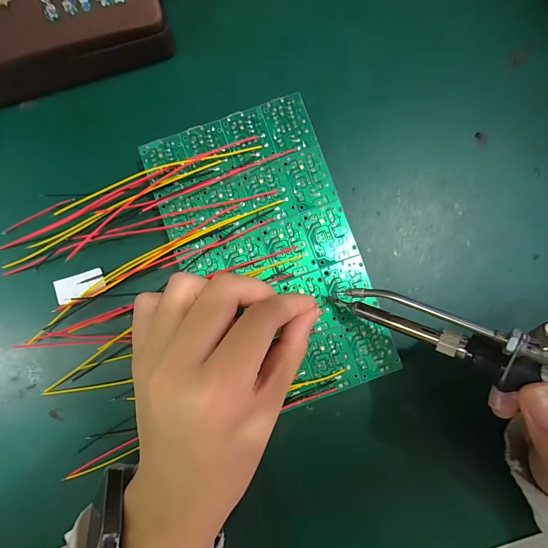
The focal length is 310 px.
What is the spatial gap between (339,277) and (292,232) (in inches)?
1.51

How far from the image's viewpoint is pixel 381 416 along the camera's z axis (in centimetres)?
19.3

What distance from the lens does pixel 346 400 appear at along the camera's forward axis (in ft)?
0.62

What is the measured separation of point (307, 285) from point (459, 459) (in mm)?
143

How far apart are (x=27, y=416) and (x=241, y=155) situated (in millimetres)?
205

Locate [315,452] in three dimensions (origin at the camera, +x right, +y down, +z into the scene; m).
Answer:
(0.026, 0.112, 0.194)

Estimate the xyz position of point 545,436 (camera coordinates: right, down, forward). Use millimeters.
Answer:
(99, 59, 112)

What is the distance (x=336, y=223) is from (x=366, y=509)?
7.21 inches

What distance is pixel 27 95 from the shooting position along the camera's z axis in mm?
191

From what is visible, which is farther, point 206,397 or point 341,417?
point 341,417

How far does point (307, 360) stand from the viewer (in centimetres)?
17.8

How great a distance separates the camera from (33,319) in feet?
0.66

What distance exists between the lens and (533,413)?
0.381 ft

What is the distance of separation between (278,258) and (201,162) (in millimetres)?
73

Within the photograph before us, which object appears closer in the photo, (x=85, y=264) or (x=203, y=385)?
(x=203, y=385)

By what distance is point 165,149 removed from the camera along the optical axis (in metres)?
0.18

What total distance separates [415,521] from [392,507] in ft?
0.05

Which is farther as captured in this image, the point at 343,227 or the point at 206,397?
the point at 343,227

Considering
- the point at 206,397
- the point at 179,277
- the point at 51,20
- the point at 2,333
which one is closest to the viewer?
the point at 206,397

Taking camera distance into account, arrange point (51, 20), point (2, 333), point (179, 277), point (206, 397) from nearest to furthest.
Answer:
point (206, 397)
point (179, 277)
point (51, 20)
point (2, 333)

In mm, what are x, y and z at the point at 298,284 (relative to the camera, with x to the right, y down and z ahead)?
(14, 6, 180)

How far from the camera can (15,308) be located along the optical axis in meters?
0.20

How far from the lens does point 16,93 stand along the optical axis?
0.616 feet
